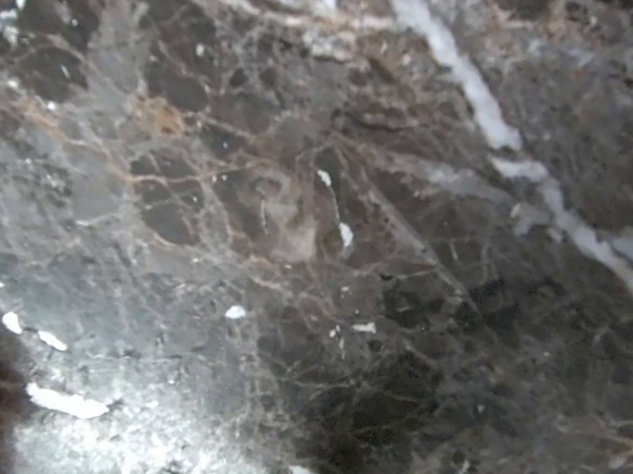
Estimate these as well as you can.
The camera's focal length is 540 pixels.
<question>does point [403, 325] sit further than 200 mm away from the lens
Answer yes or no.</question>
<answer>no</answer>
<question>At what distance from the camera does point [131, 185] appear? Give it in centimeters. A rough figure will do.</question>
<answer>about 12 cm</answer>
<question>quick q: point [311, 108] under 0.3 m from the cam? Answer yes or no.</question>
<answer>yes</answer>
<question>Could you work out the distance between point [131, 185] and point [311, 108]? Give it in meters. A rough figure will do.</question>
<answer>about 0.04 m</answer>
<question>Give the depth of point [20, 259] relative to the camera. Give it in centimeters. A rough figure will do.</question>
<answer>about 12 cm</answer>
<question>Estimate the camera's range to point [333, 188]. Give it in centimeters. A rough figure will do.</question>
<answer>about 12 cm</answer>
